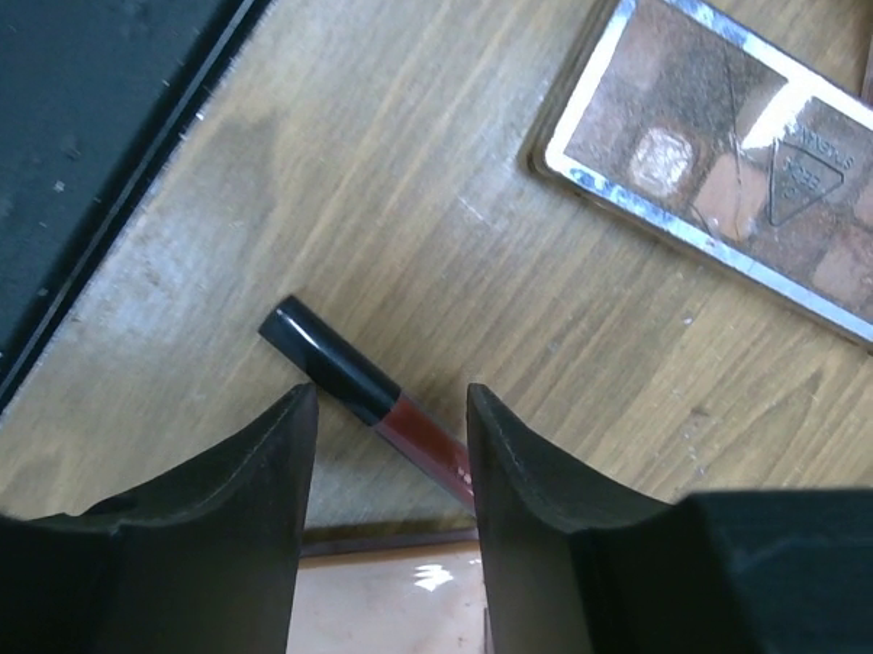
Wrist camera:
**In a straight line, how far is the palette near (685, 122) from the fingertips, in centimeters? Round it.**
Roughly 10 cm.

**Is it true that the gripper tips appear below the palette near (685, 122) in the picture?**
Yes.

